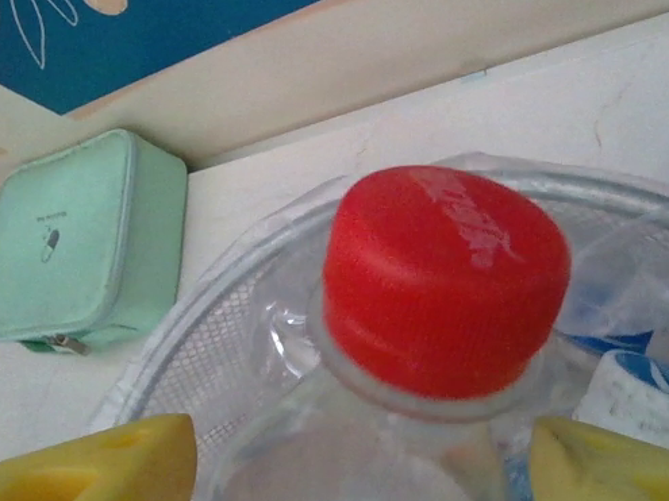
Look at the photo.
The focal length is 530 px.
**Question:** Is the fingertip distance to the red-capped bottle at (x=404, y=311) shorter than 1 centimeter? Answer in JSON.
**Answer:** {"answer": false}

